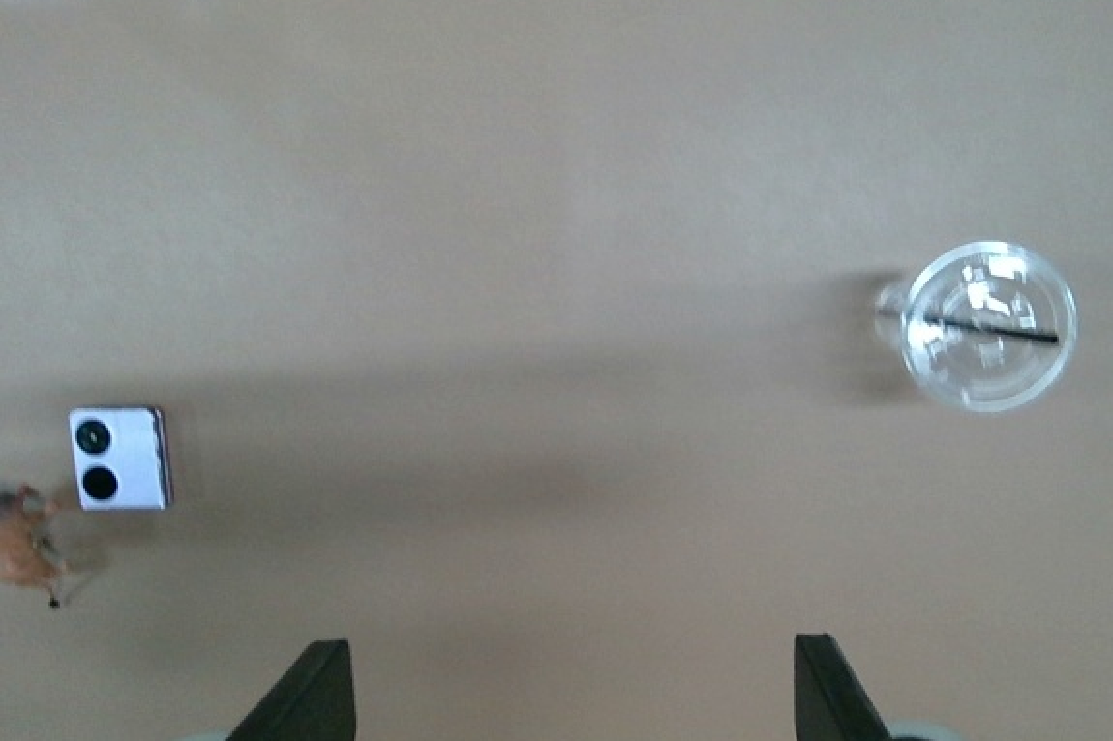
1.6 inches wide hole, the phone @ (120, 459) pass or not
Return a boolean.
false
Estimate how far from the lens the phone @ (120, 459) is.
24.3 inches
